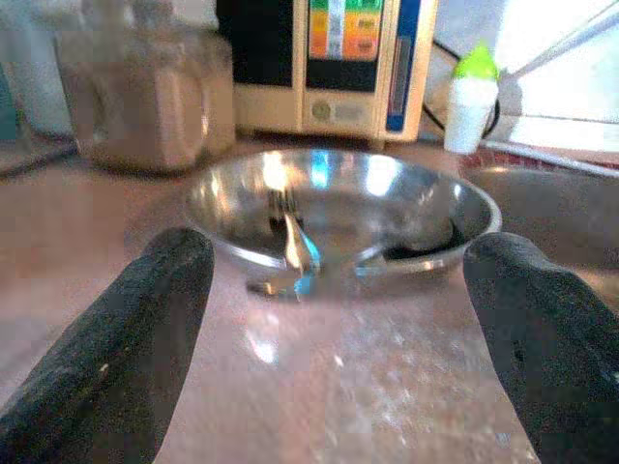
the spot at pixel <38, 247> camera range (millimetres)	223
the spot at pixel <574, 417> distance from viewpoint (millimetres)	63
the spot at pixel <285, 401> depth value (millimetres)	138
